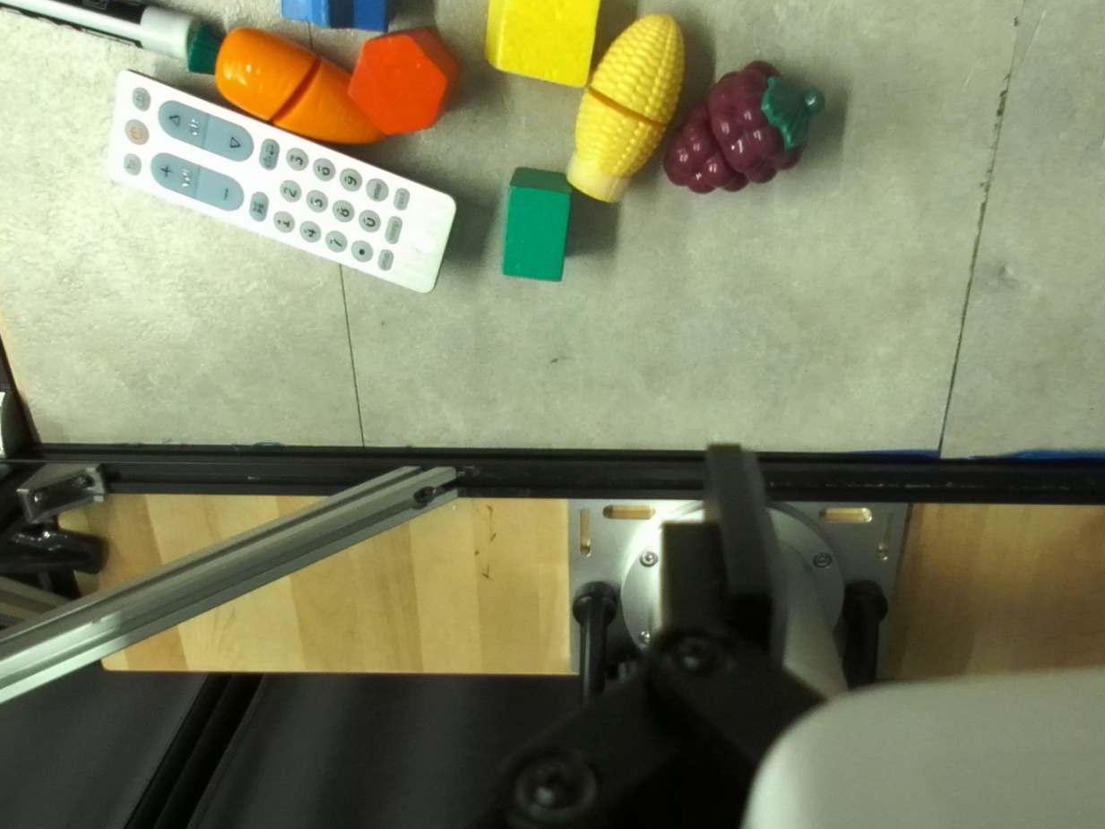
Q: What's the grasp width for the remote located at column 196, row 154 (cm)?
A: 5 cm
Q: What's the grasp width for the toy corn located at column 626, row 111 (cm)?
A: 4 cm
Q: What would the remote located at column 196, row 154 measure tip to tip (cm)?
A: 15 cm
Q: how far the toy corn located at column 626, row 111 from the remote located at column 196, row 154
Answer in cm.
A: 19 cm
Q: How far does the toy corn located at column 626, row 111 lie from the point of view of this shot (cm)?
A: 39 cm
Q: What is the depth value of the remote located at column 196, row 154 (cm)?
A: 42 cm
